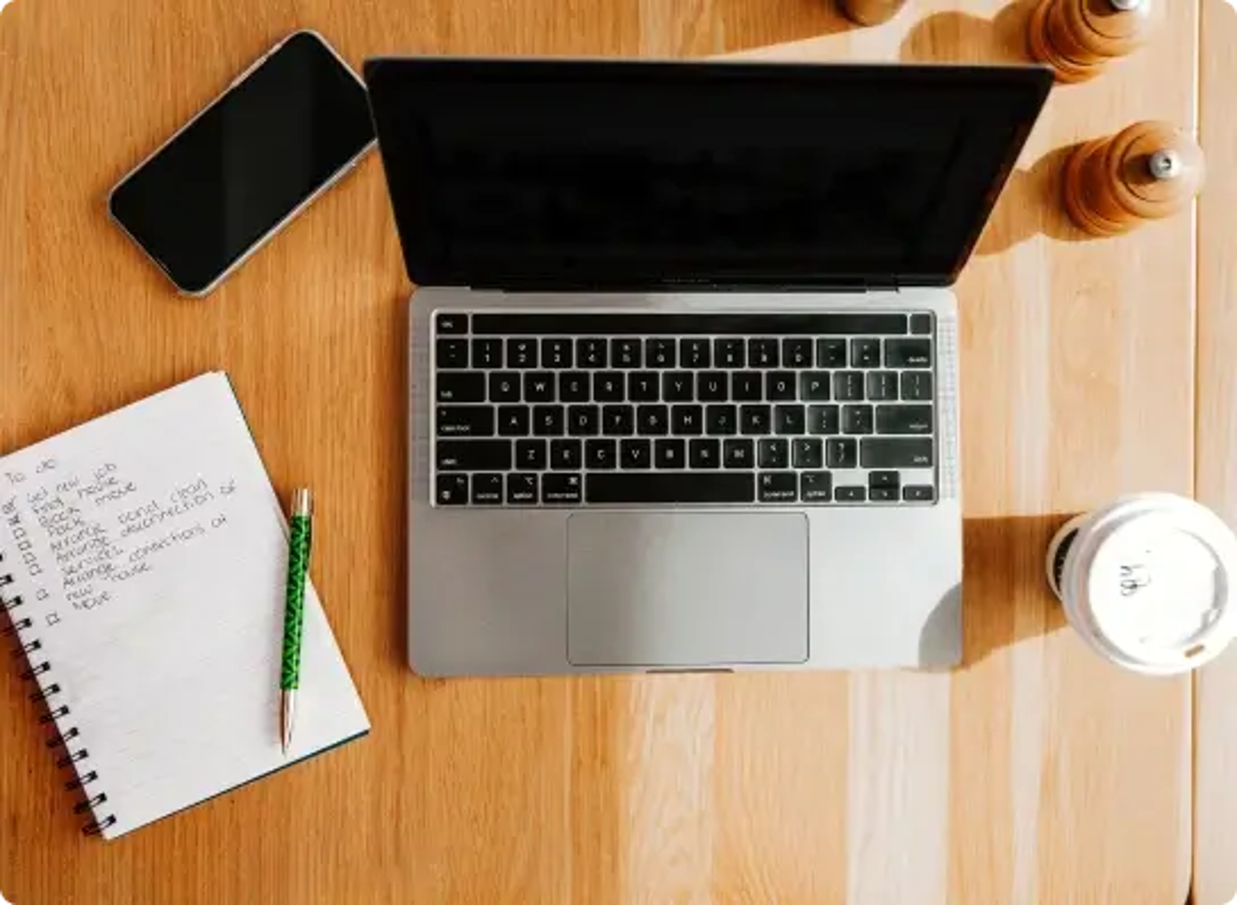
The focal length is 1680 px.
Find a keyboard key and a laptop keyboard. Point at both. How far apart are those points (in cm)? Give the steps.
Keyboard key: at (669, 487), depth ≈ 90.0 cm
Laptop keyboard: at (683, 410), depth ≈ 89.8 cm
Offset across the image ≈ 4.2 cm
Depth offset = 90.0 − 89.8 = 0.2 cm
Straight-line distance = √(offset across the image² + depth offset²) = √(4.2² + 0.2²) = 4.2 cm
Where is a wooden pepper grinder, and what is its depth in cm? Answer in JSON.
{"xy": [1131, 178], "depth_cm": 86.9}
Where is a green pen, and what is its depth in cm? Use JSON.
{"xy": [294, 608], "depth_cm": 89.4}
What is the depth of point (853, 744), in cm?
91.9
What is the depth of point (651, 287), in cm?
89.9
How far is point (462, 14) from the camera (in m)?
0.922
